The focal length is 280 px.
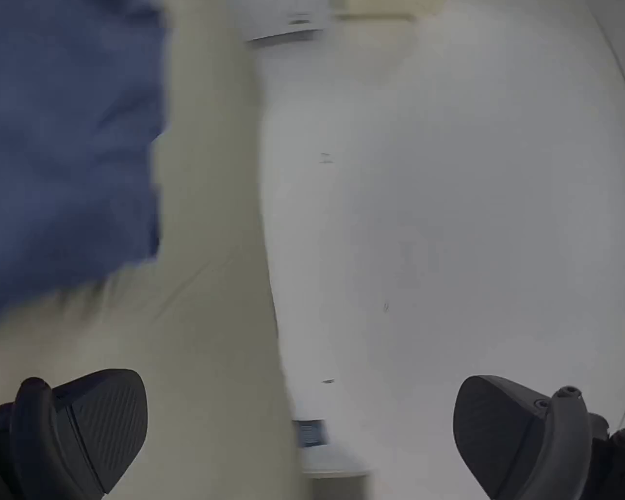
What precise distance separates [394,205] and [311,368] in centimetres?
78.9

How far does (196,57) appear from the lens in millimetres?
476

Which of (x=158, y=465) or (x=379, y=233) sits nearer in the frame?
(x=158, y=465)

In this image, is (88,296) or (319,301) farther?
(319,301)

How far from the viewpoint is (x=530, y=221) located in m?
1.020

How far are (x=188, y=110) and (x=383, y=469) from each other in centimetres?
177.7

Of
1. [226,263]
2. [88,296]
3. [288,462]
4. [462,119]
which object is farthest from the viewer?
[462,119]

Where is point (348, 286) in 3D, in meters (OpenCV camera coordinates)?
(0.147, 0.150, 1.121)

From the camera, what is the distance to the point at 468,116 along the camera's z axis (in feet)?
3.342

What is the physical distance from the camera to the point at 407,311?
3.634ft

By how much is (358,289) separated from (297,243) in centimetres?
31.5

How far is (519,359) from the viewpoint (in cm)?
107.2

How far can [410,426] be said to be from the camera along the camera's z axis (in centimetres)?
114.7

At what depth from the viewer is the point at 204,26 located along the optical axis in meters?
0.481

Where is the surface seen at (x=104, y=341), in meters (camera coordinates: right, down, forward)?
(-0.248, 0.111, 0.256)

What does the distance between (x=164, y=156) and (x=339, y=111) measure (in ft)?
2.894

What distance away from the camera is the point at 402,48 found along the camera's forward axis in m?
1.032

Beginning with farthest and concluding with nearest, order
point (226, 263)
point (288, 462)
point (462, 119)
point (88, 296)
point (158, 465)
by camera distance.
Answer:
point (462, 119) > point (288, 462) > point (226, 263) > point (158, 465) > point (88, 296)

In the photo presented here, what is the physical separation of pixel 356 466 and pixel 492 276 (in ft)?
3.942

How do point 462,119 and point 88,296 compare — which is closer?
point 88,296

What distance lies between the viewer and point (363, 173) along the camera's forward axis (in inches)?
42.70

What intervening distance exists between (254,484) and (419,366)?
2.818 feet

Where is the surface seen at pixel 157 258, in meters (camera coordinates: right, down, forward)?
(-0.240, 0.014, 0.384)
